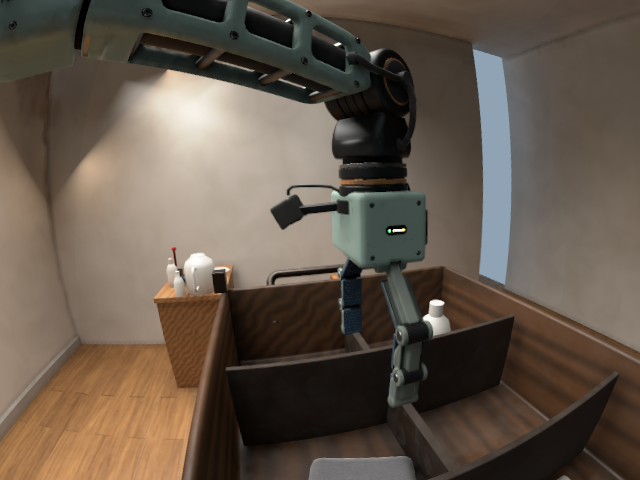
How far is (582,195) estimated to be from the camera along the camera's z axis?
7.638 ft

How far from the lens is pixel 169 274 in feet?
6.683

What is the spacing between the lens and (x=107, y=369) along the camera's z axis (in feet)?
6.889

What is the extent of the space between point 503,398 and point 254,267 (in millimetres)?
2390

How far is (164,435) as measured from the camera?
148.8 cm

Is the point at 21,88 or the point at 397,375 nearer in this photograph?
the point at 397,375

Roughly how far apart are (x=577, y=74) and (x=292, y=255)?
3428 millimetres

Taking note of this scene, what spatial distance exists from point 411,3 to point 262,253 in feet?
8.569

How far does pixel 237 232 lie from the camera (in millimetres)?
2617

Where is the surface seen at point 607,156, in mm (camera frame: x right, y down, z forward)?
(2680, -778, 1954)

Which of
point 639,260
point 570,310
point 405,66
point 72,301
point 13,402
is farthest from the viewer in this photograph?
point 570,310

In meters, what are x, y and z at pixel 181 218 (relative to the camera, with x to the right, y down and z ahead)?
(-1.188, -0.184, 2.492)

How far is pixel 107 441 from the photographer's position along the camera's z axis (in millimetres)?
1326

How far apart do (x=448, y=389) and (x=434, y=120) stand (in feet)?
9.389

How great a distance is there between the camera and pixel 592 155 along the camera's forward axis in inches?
83.83

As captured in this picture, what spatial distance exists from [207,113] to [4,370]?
2.664m

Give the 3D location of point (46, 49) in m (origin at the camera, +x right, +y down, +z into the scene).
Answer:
(-0.137, -0.095, 0.091)

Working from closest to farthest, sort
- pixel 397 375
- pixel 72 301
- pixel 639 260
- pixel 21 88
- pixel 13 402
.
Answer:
pixel 397 375 < pixel 13 402 < pixel 21 88 < pixel 639 260 < pixel 72 301

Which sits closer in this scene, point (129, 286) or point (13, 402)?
point (13, 402)

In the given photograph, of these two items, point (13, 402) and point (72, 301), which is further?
point (72, 301)

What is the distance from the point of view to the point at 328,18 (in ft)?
7.930

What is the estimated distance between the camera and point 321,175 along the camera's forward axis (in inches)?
105.50

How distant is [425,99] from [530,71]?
1.514m
